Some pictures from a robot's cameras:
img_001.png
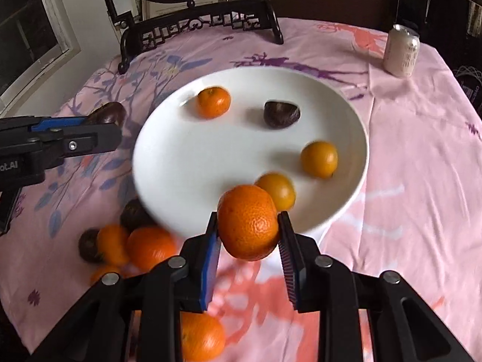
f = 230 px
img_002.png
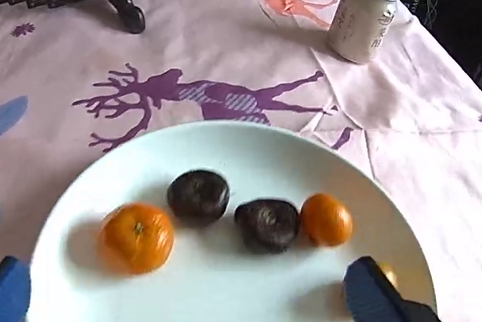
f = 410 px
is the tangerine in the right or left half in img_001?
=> left
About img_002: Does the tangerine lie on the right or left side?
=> left
